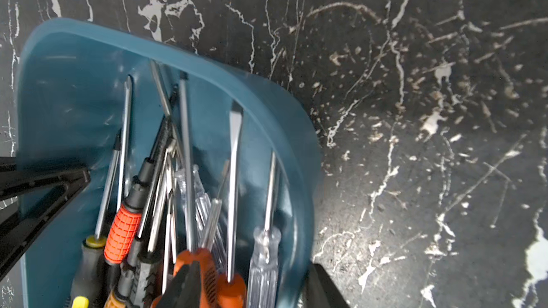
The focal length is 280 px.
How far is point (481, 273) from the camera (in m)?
0.132
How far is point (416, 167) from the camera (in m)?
0.135
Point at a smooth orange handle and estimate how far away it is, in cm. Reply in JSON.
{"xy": [231, 292], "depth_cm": 15.2}
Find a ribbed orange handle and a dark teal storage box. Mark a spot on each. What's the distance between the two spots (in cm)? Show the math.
Ribbed orange handle: at (128, 219), depth ≈ 17.2 cm
Dark teal storage box: at (78, 59), depth ≈ 15.2 cm
Difference in the image plane ≈ 9.0 cm
Depth difference = 17.2 - 15.2 = 2.0 cm
Straight-line distance = √(difference in the image plane² + depth difference²) = √(9.0² + 2.0²) = 9.2 cm
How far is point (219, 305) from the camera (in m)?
0.149
